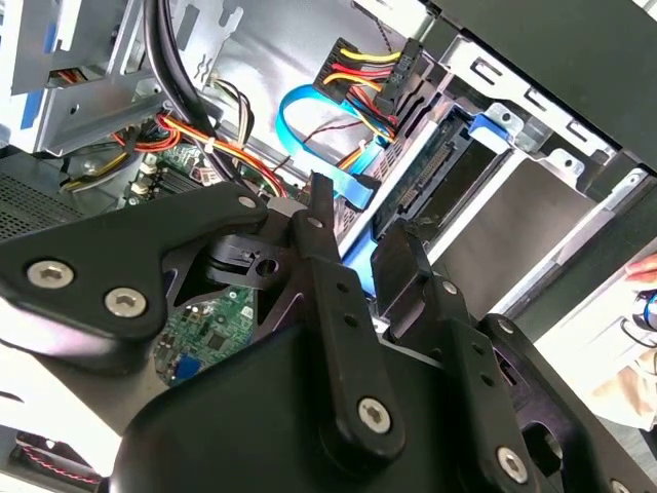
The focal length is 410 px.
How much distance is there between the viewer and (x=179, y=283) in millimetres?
92

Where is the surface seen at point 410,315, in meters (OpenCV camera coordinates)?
(0.025, 0.022, 0.124)

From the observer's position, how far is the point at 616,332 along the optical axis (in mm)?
407

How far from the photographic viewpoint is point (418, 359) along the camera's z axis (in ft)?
0.294

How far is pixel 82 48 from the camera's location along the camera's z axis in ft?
0.855

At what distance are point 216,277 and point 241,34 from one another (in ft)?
0.854

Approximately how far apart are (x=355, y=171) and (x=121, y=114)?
15.1 cm

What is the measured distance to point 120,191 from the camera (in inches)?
14.19

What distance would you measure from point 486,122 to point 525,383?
0.363 ft

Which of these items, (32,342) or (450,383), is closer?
(32,342)

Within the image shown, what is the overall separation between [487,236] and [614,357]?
265mm

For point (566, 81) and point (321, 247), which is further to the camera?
point (566, 81)

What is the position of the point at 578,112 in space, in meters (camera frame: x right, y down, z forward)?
(0.095, -0.050, 0.153)

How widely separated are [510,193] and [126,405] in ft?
0.918

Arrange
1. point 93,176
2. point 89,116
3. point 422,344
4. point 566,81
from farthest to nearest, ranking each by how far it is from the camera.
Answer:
point 93,176, point 89,116, point 566,81, point 422,344

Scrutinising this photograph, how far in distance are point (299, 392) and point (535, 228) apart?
0.213 meters

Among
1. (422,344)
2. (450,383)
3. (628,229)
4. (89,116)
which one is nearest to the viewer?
(450,383)

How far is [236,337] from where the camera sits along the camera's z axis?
42.0 centimetres

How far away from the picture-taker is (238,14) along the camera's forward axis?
0.244m

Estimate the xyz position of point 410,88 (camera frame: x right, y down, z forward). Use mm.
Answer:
(57, -106, 277)

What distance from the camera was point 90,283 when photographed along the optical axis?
6.6cm

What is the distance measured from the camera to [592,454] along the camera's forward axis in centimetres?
8.1
